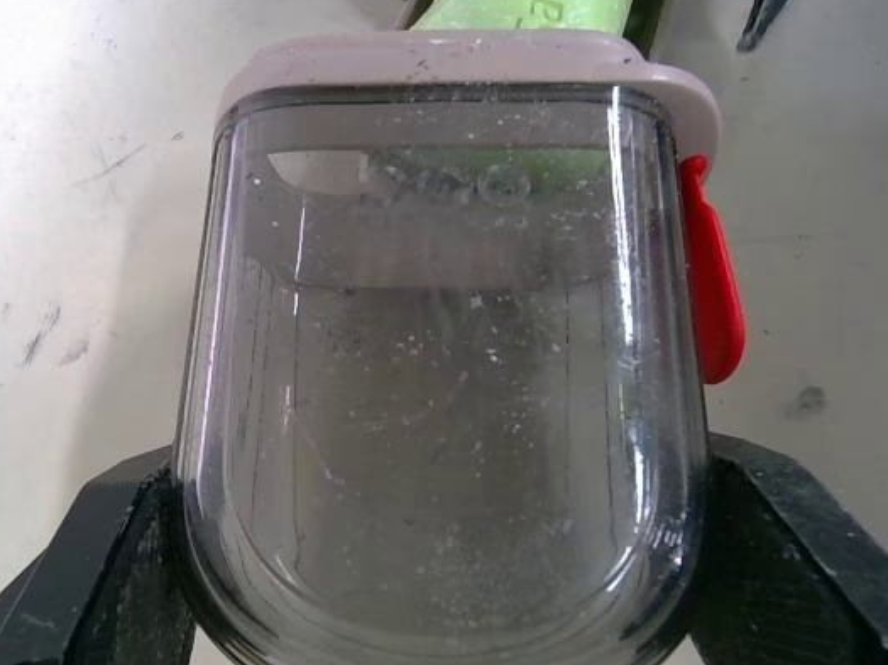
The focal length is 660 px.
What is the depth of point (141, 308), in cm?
13.3
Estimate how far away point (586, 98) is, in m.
0.088
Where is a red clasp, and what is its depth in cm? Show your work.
Pixel: (711, 283)
Opposite edges: (699, 155), (726, 379)
Size in pixels = √((726 - 699)² + (379 - 155)²) = 226 px
Actual size ≈ 3.3 cm
Depth = focal length · actual size / size in pixels = 660 · 3.3 / 226 = 9.6 cm
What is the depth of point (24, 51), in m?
0.164
